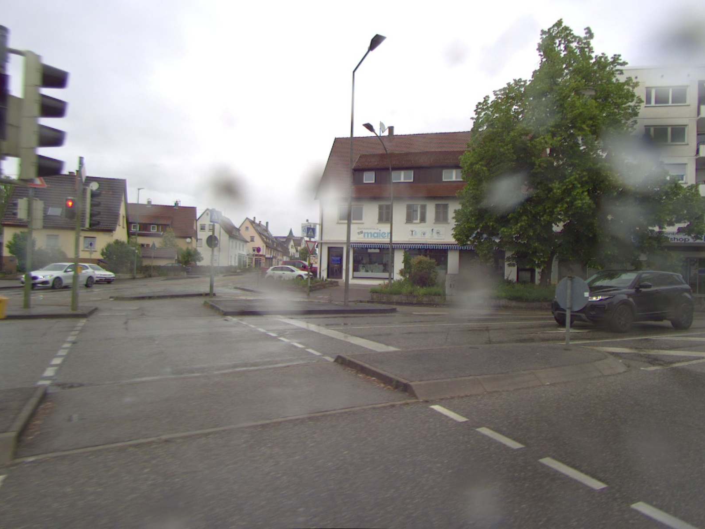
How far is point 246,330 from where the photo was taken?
9116mm

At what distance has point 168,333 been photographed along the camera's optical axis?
8569 mm

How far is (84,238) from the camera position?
41563mm

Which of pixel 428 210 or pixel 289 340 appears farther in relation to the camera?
pixel 428 210

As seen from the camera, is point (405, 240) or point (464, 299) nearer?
point (464, 299)

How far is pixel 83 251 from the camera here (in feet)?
135

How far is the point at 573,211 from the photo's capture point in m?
25.3

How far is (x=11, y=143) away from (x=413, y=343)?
6.71 metres

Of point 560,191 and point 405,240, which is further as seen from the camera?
point 405,240

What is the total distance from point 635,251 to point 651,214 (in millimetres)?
5183

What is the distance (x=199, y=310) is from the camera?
13.0 m

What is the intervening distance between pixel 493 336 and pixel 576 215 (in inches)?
654

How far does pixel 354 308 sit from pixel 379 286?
8.21 metres

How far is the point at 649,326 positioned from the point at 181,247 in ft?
189

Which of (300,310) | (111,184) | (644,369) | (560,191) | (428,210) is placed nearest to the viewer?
(644,369)

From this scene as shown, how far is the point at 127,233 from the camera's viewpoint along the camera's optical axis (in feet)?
164

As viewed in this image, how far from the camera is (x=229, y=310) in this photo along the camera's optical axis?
1287 cm

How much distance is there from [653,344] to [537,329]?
2.30 metres

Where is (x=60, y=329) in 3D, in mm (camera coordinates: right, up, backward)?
(-5887, -1268, -8545)

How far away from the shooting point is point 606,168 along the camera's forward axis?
20.5 meters

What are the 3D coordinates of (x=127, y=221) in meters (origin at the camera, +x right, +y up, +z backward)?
(-25.94, 4.78, -49.10)

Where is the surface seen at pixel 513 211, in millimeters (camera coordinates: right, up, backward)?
(8020, 2541, -21955)

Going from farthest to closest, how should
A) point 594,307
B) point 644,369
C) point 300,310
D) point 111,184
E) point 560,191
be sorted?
point 111,184, point 560,191, point 300,310, point 594,307, point 644,369
